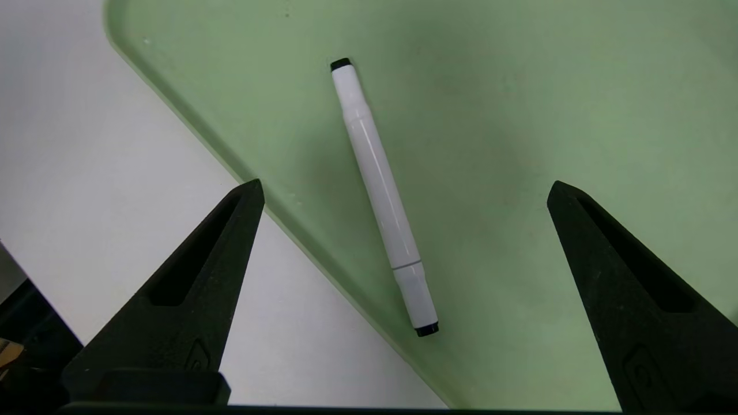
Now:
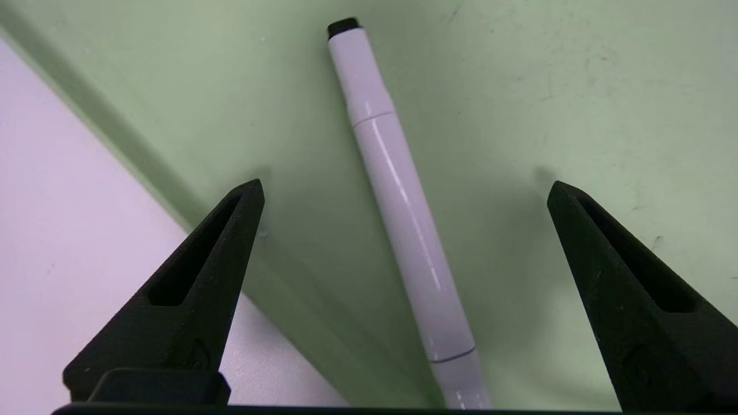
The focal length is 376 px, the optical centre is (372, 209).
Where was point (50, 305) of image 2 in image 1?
[167, 239]
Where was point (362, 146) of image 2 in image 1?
[351, 137]
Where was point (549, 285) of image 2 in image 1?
[475, 226]
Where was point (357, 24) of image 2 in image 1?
[349, 62]
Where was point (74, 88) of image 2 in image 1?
[179, 107]
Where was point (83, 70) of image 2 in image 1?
[185, 95]
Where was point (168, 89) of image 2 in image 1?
[234, 106]
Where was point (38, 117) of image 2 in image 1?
[159, 125]
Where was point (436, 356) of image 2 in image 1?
[395, 265]
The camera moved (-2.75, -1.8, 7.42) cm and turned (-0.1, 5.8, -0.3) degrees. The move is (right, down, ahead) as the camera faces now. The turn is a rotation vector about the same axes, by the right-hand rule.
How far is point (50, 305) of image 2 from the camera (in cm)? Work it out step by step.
Same point in image 1: (167, 239)
Lens distortion: small
Corrected for the turn = (167, 239) rotated by (0.1, -5.8, 0.3) degrees = (114, 239)
Shift in y = 239 - 305 = -66 px
Pixels from centre = 239 - 209 = 30 px
Depth = (focal length * move down - pixels from centre * move ahead) / shift = (376 * (-1.8) - 30 * 7.42) / (-66) = (-676.8 - 222.6) / (-66) = -899.4 / (-66) = 13.6 cm
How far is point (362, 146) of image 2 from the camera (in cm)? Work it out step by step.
Same point in image 1: (351, 137)
Lens distortion: small
Corrected for the turn = (351, 137) rotated by (0.1, -5.8, 0.3) degrees = (313, 135)
Shift in x = 313 - 362 = -49 px
Pixels from centre = 313 - 372 = -59 px
Depth = (focal length * move right - pixels from centre * move ahead) / shift = (376 * (-2.75) - (-59) * 7.42) / (-49) = (-1034 - (-437.78)) / (-49) = -596.22 / (-49) = 12.2 cm
